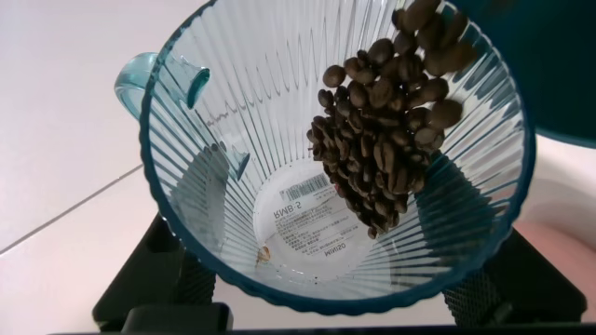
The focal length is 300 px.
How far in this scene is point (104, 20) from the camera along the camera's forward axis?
401 millimetres

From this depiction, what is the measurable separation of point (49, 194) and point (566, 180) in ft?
1.721

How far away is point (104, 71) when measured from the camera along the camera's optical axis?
1.239 feet

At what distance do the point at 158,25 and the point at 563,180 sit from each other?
0.476m

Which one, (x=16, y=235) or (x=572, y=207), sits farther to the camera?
(x=16, y=235)

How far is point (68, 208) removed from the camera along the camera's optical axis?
0.349 meters

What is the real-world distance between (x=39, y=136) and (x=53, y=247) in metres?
0.134

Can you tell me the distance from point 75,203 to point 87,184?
0.96 inches

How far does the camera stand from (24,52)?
1.244 feet

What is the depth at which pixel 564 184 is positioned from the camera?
0.832 ft

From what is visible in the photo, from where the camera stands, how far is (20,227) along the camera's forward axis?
1.113 ft

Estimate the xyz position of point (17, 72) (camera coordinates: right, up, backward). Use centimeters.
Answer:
(-34.2, 11.8, -37.1)

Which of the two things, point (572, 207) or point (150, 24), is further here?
point (150, 24)

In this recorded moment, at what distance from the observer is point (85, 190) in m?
0.354

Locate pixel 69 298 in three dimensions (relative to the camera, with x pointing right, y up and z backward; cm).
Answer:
(-25.1, -14.9, -33.5)

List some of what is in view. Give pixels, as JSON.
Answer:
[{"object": "cup", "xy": [233, 139]}]

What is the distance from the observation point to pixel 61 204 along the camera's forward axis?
34.9 centimetres
